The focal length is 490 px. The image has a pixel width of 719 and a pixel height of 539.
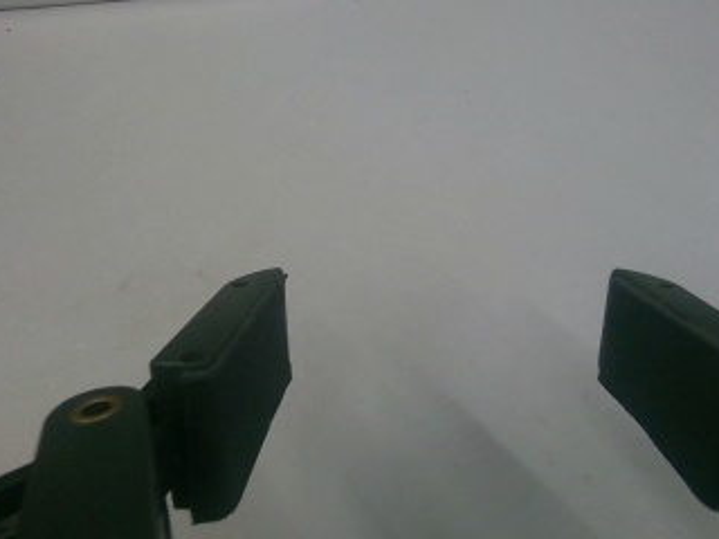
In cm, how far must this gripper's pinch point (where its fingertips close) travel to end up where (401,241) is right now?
5.8

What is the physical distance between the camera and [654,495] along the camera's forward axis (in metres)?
0.112

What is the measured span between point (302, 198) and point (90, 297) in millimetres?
75

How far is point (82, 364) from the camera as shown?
0.453 feet

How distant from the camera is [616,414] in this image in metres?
0.126

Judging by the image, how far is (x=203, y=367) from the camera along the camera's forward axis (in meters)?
0.065

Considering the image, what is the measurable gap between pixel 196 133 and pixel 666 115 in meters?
0.213

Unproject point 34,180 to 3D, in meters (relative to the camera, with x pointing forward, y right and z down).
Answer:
(0.189, -0.121, -0.033)

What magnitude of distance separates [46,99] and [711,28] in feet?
1.200

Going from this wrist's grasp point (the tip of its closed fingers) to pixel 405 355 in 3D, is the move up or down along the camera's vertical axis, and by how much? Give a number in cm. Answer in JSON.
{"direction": "down", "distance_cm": 1.8}

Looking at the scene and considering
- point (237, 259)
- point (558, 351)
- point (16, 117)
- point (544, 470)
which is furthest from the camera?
point (16, 117)

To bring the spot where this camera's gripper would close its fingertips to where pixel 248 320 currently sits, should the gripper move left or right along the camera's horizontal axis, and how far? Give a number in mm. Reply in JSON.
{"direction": "left", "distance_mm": 33}

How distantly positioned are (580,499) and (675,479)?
2.5 cm

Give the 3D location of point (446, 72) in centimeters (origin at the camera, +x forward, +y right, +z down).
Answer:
(24.2, 4.4, -9.9)

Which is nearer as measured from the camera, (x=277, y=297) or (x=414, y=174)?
(x=277, y=297)

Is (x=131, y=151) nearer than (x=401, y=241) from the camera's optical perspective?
No

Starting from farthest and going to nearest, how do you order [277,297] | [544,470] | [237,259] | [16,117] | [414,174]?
[16,117], [414,174], [237,259], [544,470], [277,297]

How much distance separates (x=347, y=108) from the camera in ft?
0.723

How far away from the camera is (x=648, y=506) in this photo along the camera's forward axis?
111 mm

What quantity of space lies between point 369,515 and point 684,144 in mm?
202

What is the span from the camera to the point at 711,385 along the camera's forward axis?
0.067 m

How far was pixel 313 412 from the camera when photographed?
12.8 centimetres

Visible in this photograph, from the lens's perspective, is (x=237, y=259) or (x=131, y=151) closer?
(x=237, y=259)

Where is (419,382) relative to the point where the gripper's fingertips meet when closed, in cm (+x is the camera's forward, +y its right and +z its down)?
(2.1, 0.0, 2.5)

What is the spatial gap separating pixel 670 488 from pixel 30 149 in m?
0.245

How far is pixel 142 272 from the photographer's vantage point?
159mm

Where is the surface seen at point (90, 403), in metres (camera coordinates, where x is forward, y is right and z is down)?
(0.065, -0.035, 0.017)
